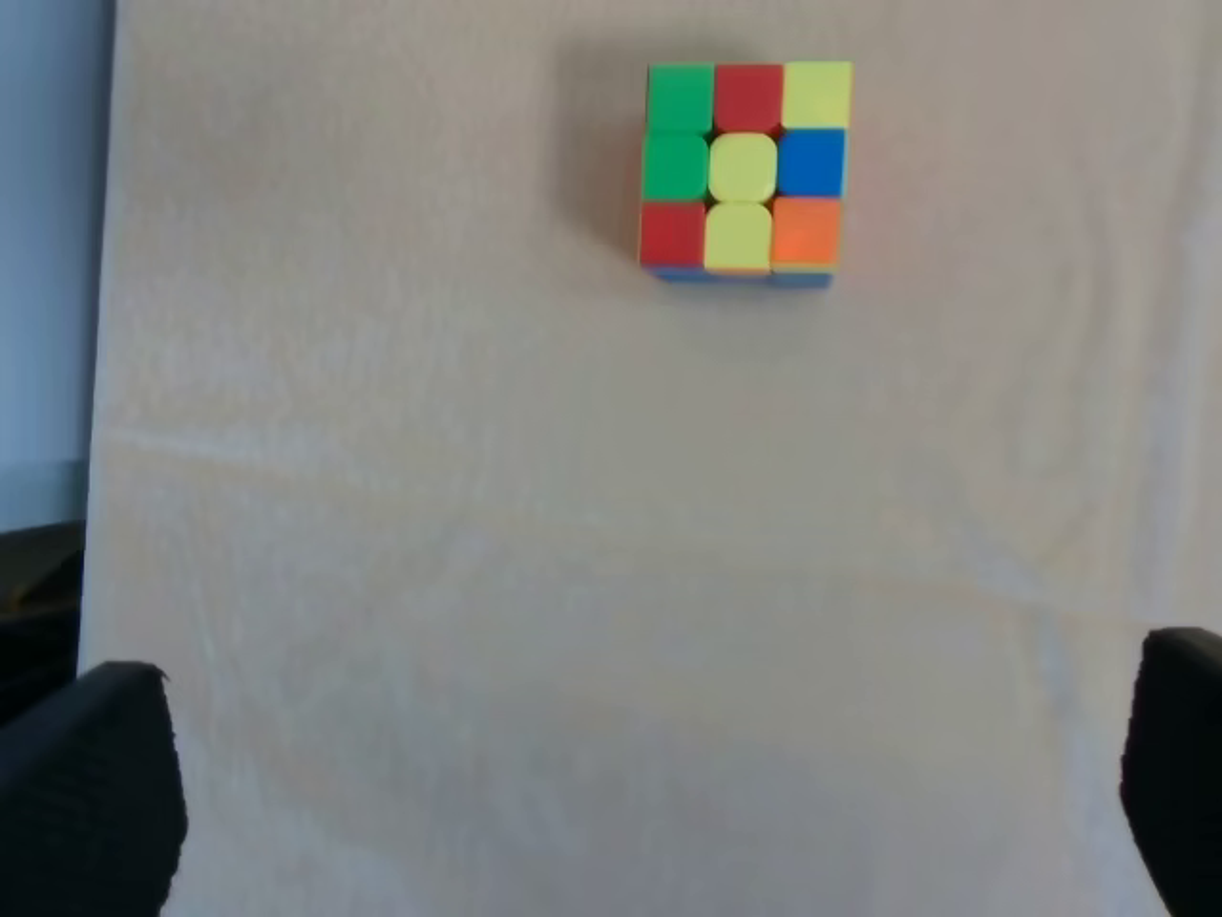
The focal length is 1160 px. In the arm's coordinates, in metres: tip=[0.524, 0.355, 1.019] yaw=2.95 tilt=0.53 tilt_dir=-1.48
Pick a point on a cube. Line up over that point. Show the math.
Cube: pixel (745, 151)
Spot straight below the gripper: (759, 616)
Offset right in the image ≈ 0.004 m
Offset up in the image ≈ 0.130 m
Image right, in the arm's axes = (cos(yaw), sin(yaw)) = (cos(2.95), sin(2.95)) = (-0.982, 0.190)
Image up, in the arm's axes = (-sin(yaw), cos(yaw)) = (-0.190, -0.982)
Move = offset right * image right + offset up * image up = 0.004 * (-0.982, 0.190) + 0.130 * (-0.190, -0.982) = (-0.029, -0.127) m
New position = tip + move = (0.524, 0.355) + (-0.029, -0.127) = (0.495, 0.228) m
Length of the move = sqrt((-0.029)^2 + (-0.127)^2) = 0.130 m
Lined up already (within 0.02 m)? 0.130 >= 0.02, so no
